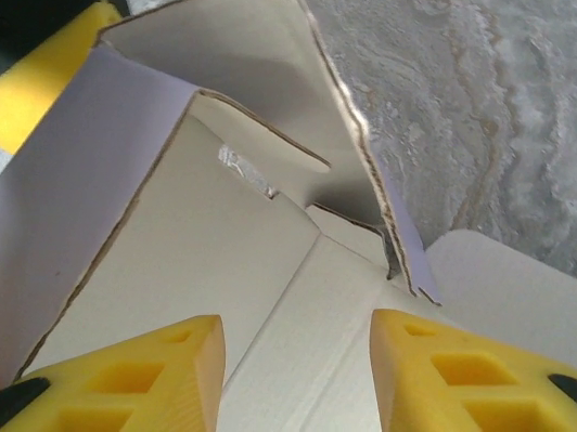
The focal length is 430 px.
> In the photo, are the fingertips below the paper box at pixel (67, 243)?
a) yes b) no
a
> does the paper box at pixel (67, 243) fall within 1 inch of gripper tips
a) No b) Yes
a
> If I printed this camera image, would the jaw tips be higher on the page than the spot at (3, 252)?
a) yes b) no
b
